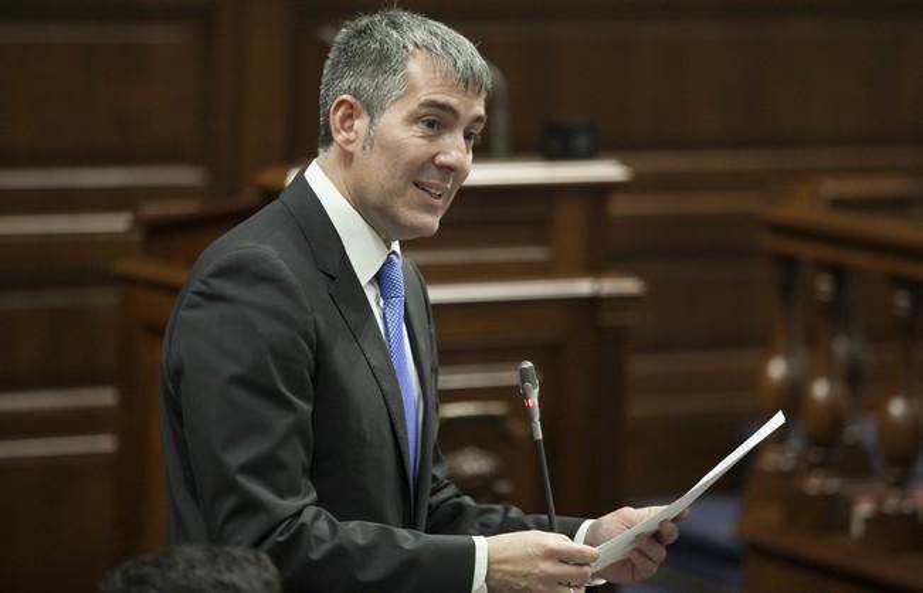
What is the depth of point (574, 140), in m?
10.180
